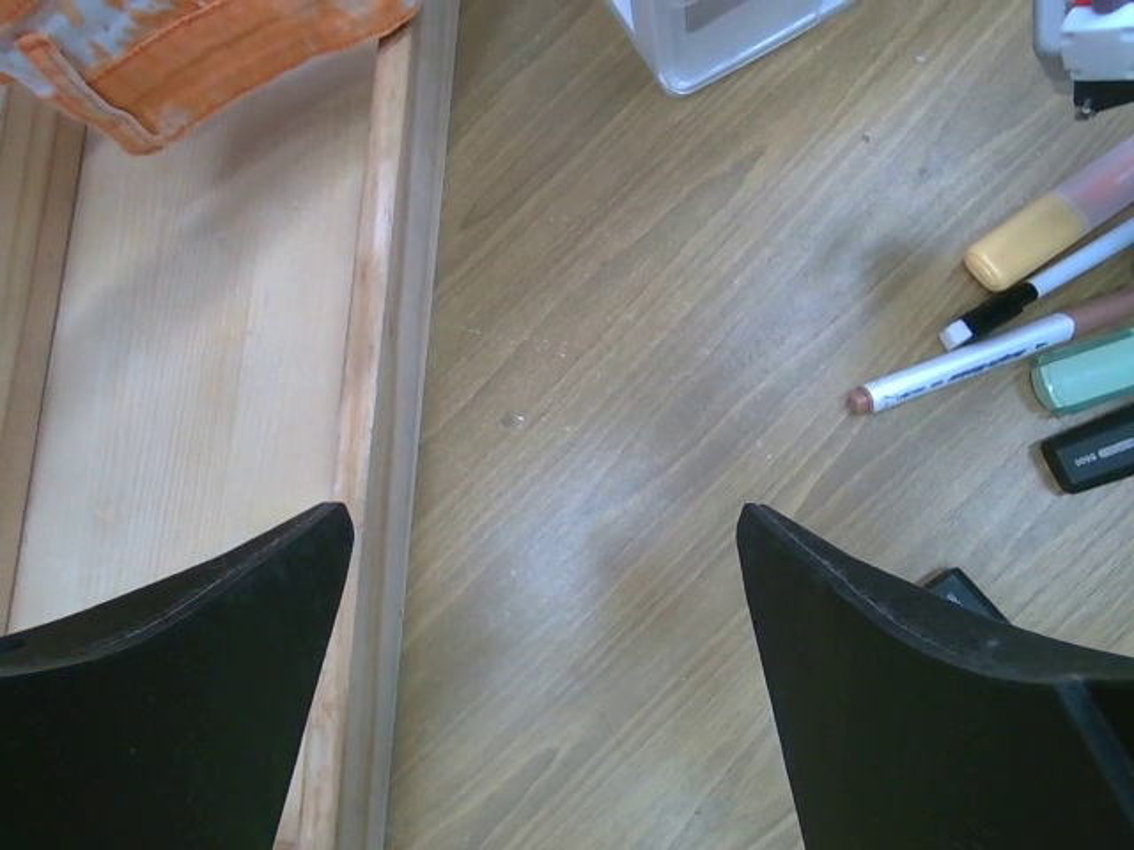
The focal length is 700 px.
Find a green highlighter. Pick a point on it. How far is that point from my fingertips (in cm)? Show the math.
Where the fingertips would meet: pixel (541, 521), depth ≈ 14.9 cm
Green highlighter: pixel (1081, 376), depth ≈ 28.0 cm
Ahead = object depth - fingertip depth = 28.0 - 14.9 = 13.1 cm
Right of the fingertips ≈ 21.4 cm
Down from the fingertips ≈ -4.2 cm
Distance = √(ahead² + right² + down²) = √(13.1² + 21.4² + (-4.2)²) = 25.4 cm
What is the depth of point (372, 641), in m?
0.301
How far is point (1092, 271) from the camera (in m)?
0.296
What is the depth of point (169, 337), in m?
0.372
